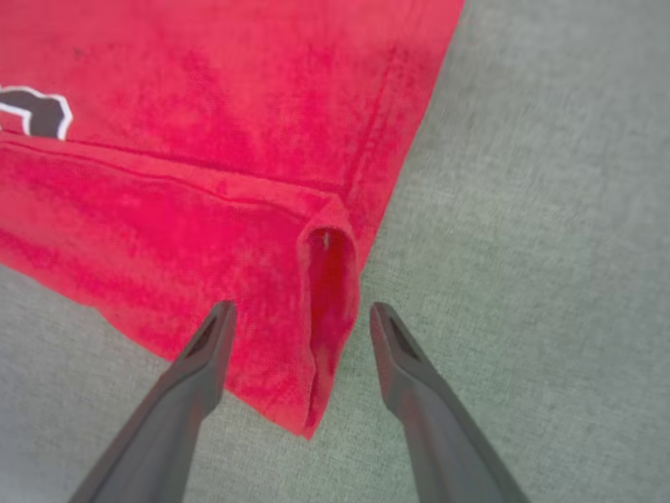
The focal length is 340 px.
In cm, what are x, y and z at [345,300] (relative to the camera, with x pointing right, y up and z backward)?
(0.4, -1.8, -13.2)

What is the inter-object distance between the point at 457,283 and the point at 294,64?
0.364 ft

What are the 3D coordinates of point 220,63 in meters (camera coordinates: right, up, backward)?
(-0.048, 0.079, -0.147)

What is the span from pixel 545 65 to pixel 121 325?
211mm

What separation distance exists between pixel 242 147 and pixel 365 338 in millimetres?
94

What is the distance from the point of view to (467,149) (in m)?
0.15

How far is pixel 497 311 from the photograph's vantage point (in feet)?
0.47

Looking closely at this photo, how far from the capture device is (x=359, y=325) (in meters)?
0.14

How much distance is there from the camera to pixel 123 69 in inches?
5.81

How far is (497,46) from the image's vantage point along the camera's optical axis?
155mm

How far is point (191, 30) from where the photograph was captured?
0.489 feet

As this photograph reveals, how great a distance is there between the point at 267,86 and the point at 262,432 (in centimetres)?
14.6

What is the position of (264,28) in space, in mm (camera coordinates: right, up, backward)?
(-30, 93, -148)

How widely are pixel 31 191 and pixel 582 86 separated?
234 millimetres

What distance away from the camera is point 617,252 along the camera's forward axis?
0.480 feet

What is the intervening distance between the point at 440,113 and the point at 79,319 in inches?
7.21

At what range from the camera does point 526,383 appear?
0.463 feet

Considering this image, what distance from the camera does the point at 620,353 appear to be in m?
0.14
